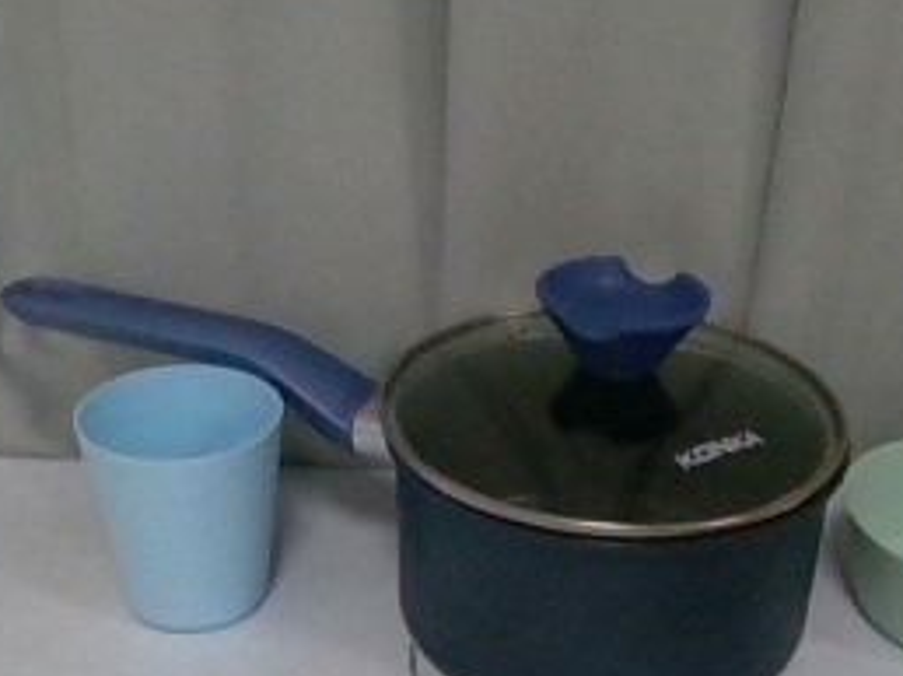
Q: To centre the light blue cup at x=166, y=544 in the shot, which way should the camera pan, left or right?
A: left
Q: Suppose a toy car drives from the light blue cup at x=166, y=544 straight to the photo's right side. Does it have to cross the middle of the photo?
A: yes
